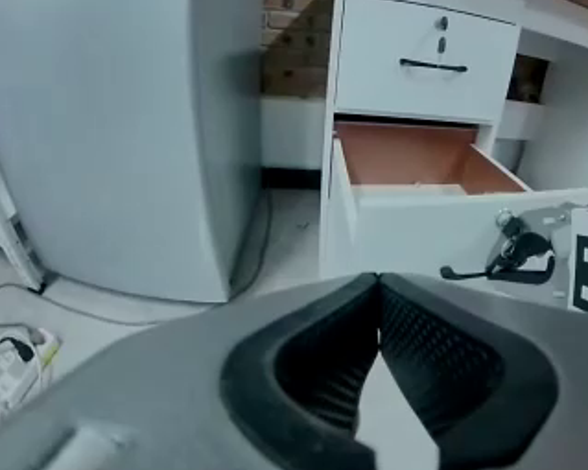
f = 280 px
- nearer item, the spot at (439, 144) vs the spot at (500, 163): the spot at (439, 144)
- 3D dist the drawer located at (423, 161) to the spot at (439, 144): 0.05 m
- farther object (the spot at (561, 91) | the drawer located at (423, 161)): the spot at (561, 91)
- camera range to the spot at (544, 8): 0.24 m
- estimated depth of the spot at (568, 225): 0.15 m
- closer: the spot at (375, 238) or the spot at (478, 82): the spot at (375, 238)
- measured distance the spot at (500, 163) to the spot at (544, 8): 0.77 m
